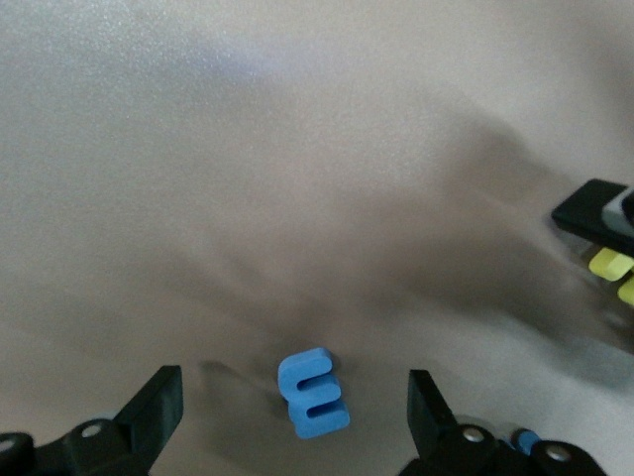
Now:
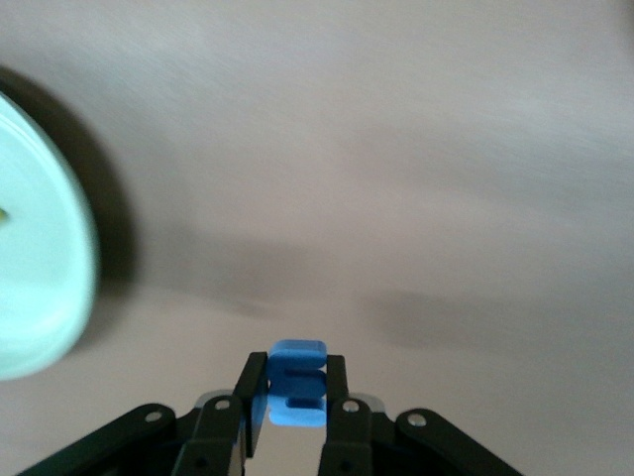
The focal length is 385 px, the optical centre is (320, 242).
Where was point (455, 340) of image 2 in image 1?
[39, 52]
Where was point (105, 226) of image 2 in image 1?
out of view
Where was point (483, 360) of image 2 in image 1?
[88, 112]
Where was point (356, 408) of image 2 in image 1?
on the gripper
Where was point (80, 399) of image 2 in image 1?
out of view
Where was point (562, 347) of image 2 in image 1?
[221, 126]
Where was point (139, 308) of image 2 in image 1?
out of view
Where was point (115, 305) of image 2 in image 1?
out of view
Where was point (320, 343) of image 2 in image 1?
moved
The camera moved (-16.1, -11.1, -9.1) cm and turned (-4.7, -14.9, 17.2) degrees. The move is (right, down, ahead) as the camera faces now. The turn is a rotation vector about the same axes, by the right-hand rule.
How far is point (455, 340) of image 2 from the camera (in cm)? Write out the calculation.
Match in image 1: (39, 52)
Lens distortion: small
Without the rotation = (39, 52) rotated by (4.7, 14.9, -17.2) degrees = (123, 112)
Parallax in x = 123 - 455 = -332 px
Pixels from centre = 123 - 320 = -197 px
Depth = (focal length · move right - pixels from centre · move ahead) / parallax = (385 · (-16.1) - (-197) · (-9.1)) / (-332) = (-6198.5 - 1792.7) / (-332) = -7991.2 / (-332) = 24.1 cm
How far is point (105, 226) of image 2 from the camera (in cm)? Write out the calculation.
Match in image 1: out of view, so can't triangulate
Depth by eye ≈ 23.6 cm
